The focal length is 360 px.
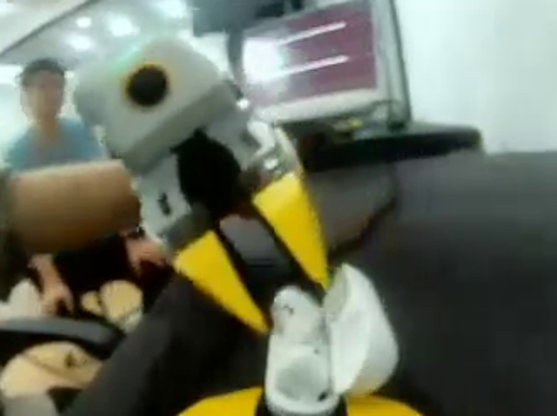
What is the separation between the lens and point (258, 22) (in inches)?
32.91

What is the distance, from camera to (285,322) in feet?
0.375

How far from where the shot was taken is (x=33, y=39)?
2.768 metres

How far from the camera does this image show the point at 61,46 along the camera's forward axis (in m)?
2.827

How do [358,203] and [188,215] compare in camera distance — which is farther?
[358,203]

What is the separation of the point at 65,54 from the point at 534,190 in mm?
3815

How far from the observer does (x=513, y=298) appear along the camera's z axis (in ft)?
0.515

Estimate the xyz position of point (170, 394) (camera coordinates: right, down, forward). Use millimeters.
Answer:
(-49, 82, 139)

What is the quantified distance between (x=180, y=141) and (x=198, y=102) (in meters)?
0.027

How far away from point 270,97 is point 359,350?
81.3 cm

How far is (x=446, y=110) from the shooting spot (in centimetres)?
158.7

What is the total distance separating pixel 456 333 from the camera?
0.143 m

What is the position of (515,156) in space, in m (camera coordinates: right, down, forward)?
(0.438, -0.103, 0.558)

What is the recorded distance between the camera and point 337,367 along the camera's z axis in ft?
0.314

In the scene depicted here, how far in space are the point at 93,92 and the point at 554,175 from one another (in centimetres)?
52.9

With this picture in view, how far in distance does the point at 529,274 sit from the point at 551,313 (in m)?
0.044

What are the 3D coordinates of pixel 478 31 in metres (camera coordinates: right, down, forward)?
(0.698, -0.649, 1.027)

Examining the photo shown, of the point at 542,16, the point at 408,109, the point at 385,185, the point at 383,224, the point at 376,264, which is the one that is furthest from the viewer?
the point at 408,109

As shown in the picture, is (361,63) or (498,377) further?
(361,63)

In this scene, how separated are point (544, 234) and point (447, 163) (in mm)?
377

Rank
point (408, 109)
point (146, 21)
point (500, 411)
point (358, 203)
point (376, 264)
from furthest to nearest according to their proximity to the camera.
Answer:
point (146, 21) → point (408, 109) → point (358, 203) → point (376, 264) → point (500, 411)

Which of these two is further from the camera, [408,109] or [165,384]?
[408,109]

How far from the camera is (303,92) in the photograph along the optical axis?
780mm
